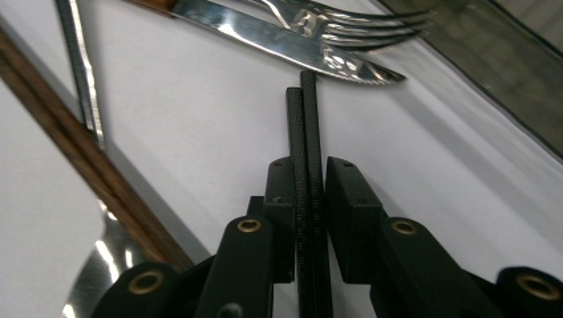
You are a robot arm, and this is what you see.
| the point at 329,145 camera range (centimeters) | 11.7 |
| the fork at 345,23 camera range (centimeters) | 12.9 |
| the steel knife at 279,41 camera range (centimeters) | 12.5 |
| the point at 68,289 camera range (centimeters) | 10.2 |
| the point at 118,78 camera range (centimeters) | 12.6 |
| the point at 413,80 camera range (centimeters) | 12.4 |
